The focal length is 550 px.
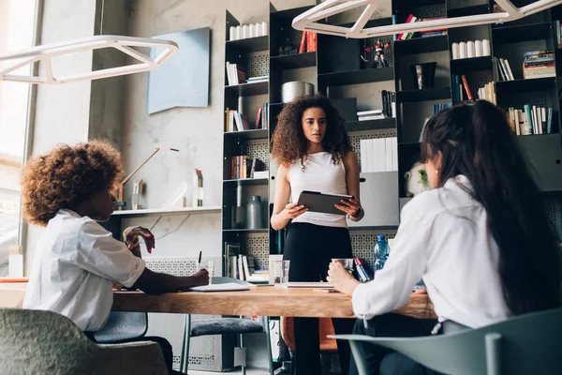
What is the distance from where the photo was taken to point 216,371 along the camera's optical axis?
4289 mm

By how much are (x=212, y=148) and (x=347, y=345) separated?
10.6 ft

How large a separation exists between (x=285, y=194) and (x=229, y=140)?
2.13 meters

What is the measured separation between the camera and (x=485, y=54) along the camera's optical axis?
418 centimetres

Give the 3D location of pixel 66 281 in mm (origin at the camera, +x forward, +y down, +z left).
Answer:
(1489, 254, 579)

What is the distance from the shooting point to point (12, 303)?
1.92m

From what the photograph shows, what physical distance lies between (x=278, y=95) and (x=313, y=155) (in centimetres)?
209

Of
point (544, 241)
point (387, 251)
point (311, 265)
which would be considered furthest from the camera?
point (387, 251)

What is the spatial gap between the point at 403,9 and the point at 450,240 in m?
3.77

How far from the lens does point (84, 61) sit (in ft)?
16.6

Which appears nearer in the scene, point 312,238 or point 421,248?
point 421,248

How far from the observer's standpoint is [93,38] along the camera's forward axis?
2.35m

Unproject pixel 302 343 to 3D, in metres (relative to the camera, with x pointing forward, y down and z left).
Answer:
(2.07, 0.58, -0.08)

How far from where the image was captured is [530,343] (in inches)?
37.6

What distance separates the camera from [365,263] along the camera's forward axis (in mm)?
4371

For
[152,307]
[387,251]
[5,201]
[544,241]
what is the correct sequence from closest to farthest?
[544,241], [152,307], [387,251], [5,201]

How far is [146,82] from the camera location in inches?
215

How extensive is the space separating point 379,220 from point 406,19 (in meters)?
1.67

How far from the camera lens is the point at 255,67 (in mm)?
5094

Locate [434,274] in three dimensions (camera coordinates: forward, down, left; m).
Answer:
(1.17, 0.18, -0.32)

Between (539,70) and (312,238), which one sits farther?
(539,70)

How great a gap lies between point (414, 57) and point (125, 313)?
10.2 feet
